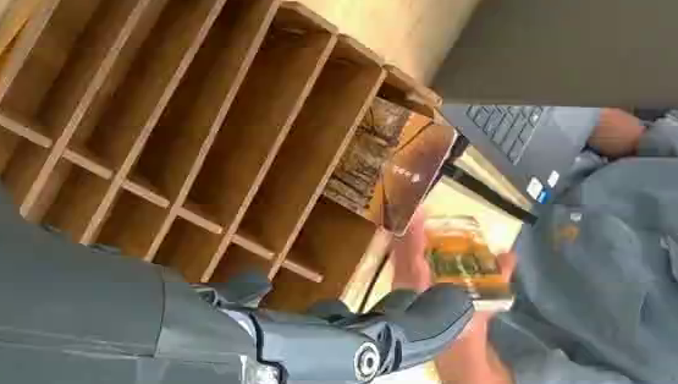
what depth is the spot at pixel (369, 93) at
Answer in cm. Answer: 25.0 centimeters
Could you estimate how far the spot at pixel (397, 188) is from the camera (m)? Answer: 0.243 meters
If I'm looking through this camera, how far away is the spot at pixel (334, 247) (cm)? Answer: 26.9 centimeters
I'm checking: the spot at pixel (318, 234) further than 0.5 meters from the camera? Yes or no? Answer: no
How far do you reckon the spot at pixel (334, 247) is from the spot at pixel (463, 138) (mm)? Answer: 303 millimeters
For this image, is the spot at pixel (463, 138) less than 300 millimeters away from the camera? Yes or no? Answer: no
